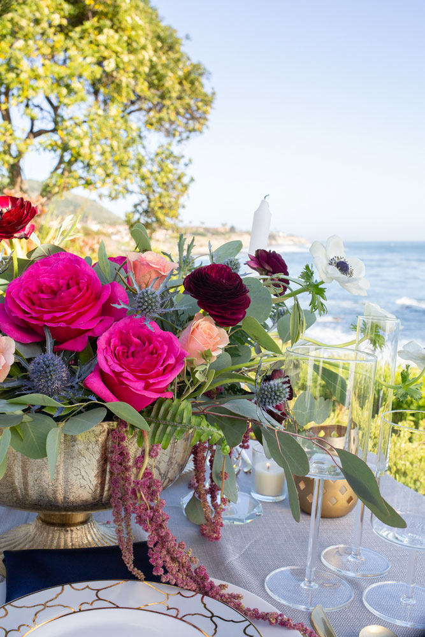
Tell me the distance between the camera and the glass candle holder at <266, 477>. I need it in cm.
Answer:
81.5 cm
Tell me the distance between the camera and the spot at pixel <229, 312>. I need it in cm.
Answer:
60.1 cm
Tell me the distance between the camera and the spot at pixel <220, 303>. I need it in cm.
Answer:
59.6 cm
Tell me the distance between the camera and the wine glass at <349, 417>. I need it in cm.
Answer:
61.7 cm
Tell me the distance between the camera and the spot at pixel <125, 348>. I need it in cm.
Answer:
58.4 cm
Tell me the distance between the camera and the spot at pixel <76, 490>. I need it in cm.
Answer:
61.6 cm
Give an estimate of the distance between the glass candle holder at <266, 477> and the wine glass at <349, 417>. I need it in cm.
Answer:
22.5 cm
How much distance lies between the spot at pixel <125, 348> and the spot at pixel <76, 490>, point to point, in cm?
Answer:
13.0 cm
